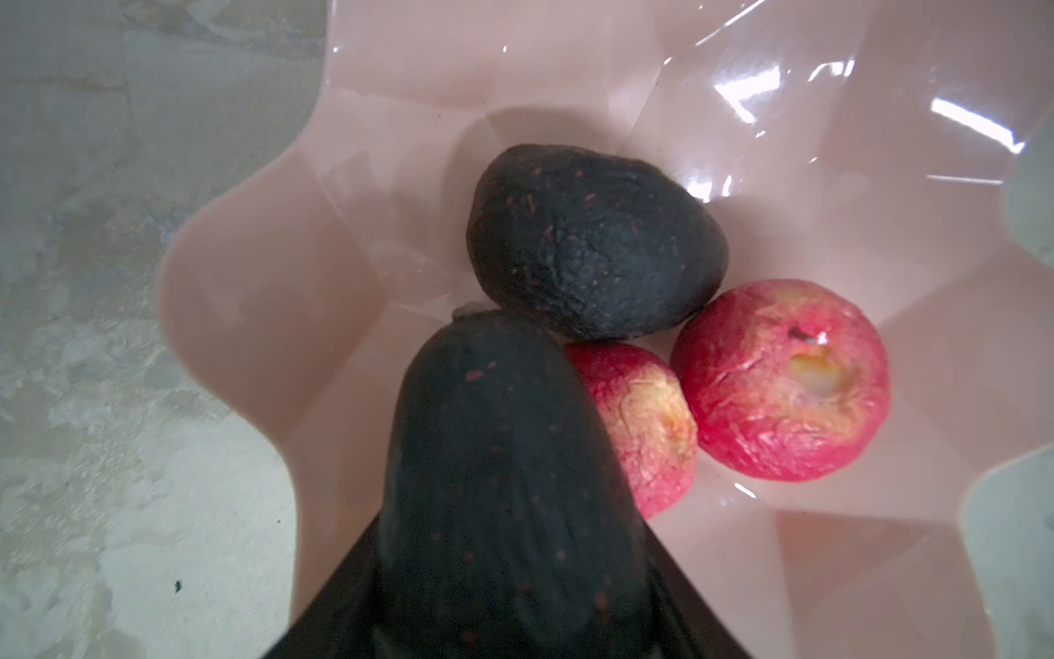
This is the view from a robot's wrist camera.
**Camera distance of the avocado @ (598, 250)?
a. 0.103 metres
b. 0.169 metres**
a. 0.103 metres

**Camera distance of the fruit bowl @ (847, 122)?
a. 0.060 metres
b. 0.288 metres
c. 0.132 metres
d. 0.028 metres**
c. 0.132 metres

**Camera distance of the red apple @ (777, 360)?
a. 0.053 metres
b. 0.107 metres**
b. 0.107 metres

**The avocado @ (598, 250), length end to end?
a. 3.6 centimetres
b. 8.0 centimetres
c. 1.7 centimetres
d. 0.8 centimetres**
b. 8.0 centimetres

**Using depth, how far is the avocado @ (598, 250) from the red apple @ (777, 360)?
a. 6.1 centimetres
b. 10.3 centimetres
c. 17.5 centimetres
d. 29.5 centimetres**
a. 6.1 centimetres

